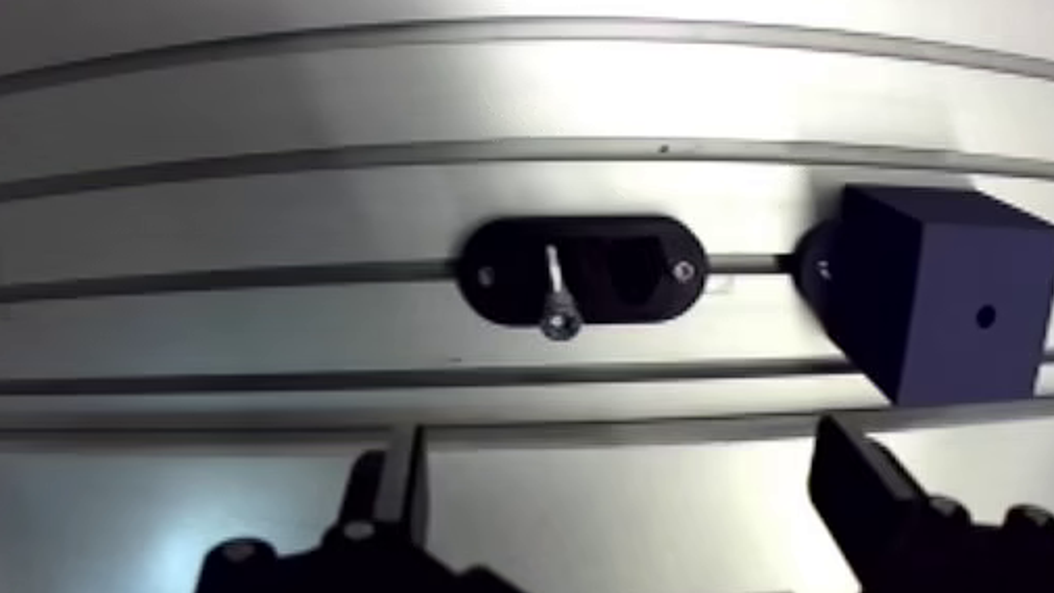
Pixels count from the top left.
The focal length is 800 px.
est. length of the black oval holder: 106 mm
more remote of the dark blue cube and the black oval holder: the black oval holder
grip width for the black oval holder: 44 mm
